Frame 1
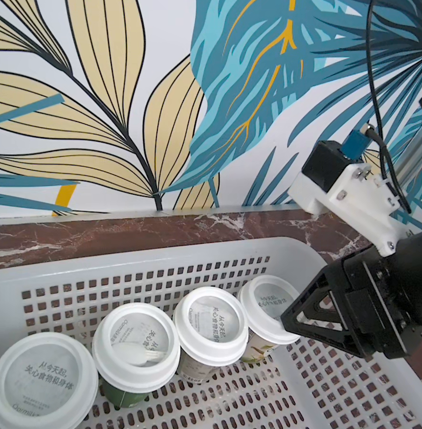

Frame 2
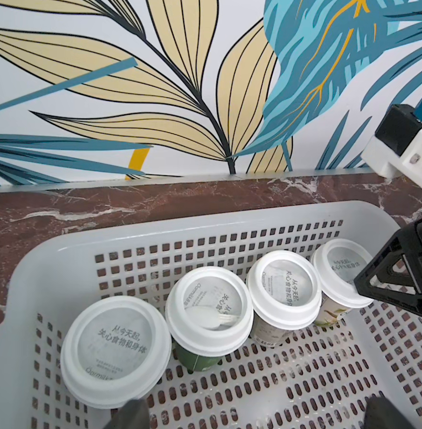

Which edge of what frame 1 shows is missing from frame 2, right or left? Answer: Right
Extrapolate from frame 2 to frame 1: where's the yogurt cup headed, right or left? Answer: Left
